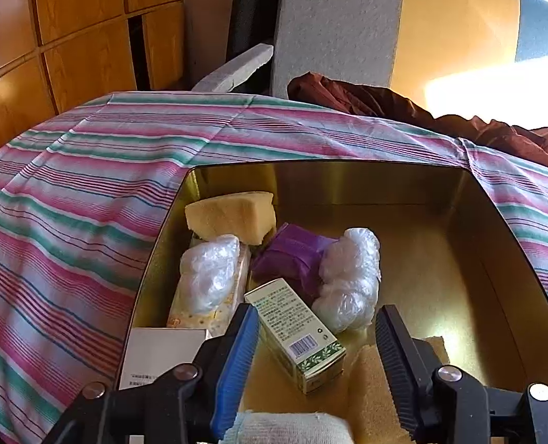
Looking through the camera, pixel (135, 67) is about 99.5 cm away.
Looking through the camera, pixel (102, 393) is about 6.8 cm away.
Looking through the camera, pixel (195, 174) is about 29.1 cm away.
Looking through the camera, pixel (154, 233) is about 30.2 cm away.
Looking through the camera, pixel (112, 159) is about 41.5 cm away.
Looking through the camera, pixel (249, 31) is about 95.9 cm away.
